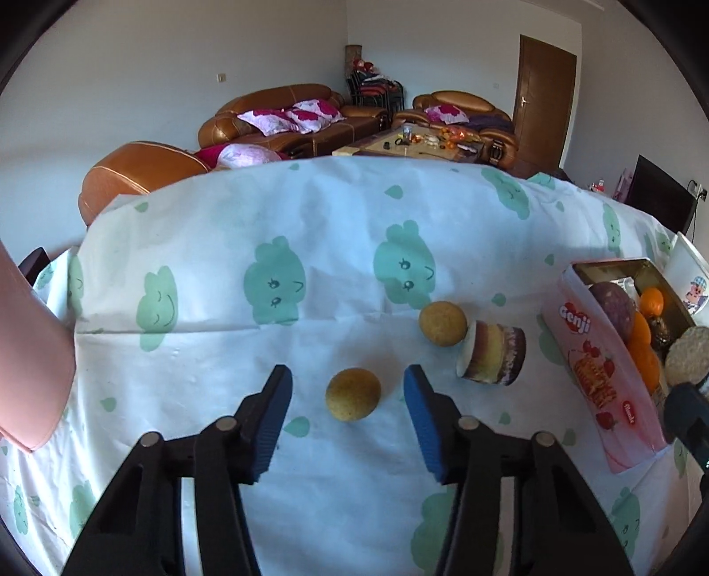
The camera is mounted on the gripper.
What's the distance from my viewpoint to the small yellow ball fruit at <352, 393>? 0.119 m.
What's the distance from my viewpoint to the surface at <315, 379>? 0.144 m.
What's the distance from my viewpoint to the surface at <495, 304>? 0.177 m.
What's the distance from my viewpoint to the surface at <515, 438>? 0.066 m.
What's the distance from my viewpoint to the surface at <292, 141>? 1.692 m.
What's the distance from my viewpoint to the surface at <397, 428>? 0.124 m.
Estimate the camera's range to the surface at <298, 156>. 1.788 m.
